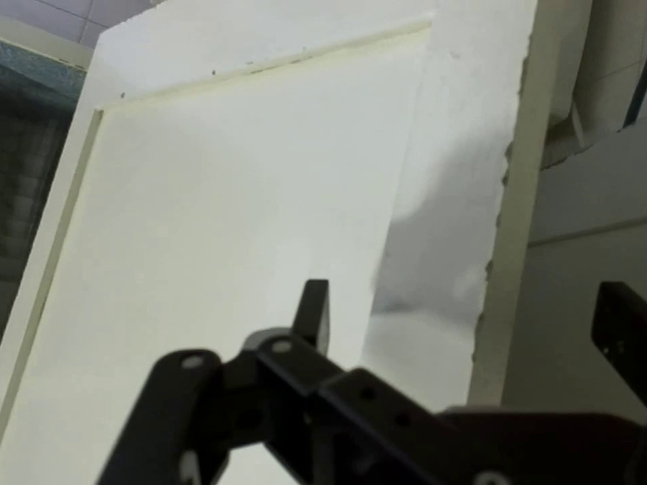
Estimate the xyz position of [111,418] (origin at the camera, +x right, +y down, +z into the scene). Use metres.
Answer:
(-0.115, 0.096, 0.281)

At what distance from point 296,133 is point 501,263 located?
0.401 ft

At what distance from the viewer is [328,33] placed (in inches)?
8.71

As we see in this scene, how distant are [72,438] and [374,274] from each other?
0.769ft

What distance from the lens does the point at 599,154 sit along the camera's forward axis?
385 millimetres

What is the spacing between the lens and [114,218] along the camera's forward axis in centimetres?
34.1

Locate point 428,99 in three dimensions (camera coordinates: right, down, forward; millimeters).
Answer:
(37, -50, 169)

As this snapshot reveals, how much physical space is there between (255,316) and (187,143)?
130 mm

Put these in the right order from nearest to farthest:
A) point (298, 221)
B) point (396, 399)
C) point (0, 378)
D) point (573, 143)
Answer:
1. point (396, 399)
2. point (298, 221)
3. point (0, 378)
4. point (573, 143)

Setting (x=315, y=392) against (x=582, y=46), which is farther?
(x=582, y=46)

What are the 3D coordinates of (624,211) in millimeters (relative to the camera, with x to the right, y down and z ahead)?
(222, -23, 347)

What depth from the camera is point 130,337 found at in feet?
0.95

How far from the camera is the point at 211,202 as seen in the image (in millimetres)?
265

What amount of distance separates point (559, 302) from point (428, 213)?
298 millimetres

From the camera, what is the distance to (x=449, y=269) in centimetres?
14.6

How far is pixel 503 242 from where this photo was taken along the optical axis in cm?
14.1

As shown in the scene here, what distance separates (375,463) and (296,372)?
0.03 m

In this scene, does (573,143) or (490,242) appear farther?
(573,143)

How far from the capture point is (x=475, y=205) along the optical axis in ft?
0.47

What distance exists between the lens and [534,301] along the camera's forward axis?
0.43 meters

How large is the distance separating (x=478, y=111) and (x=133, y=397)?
227 mm

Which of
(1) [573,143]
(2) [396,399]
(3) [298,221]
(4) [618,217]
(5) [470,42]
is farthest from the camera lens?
(1) [573,143]

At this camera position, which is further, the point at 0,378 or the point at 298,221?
the point at 0,378
